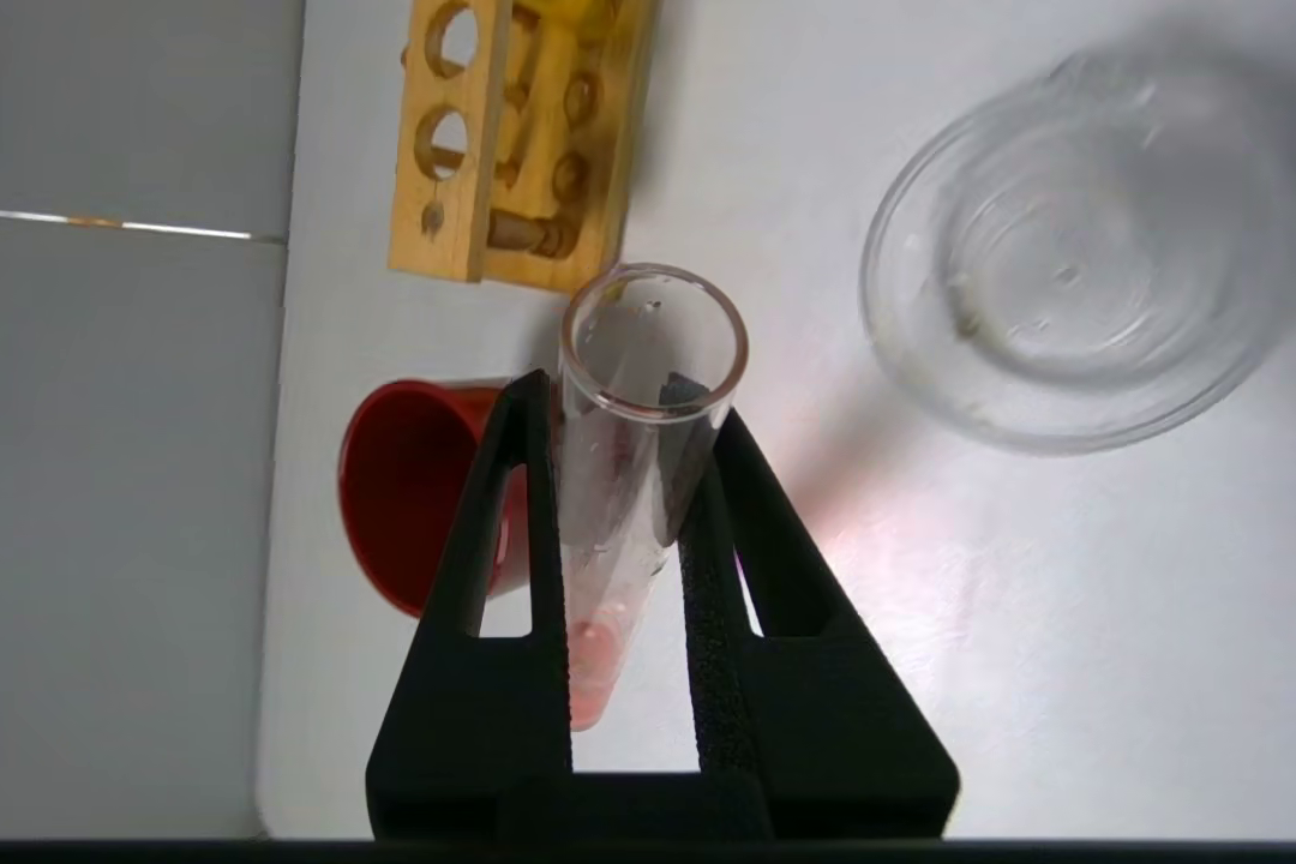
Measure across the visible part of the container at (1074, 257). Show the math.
Physical size ≈ 10.4 cm
Opposite edges: (1010, 86), (1191, 417)
Size in pixels = √((1191 − 1010)² + (417 − 86)²) = 377 px
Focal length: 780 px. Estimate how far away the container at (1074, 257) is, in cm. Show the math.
Depth = focal length × physical size ÷ size in pixels = 780 × 10.4 ÷ 377 = 21.5 cm
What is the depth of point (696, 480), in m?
0.109
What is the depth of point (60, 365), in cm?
36.7
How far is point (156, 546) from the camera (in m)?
0.430
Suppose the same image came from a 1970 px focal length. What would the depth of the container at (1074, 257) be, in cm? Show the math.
Depth = focal length × physical size ÷ size in pixels = 1970 × 10.4 ÷ 377 = 54.3 cm
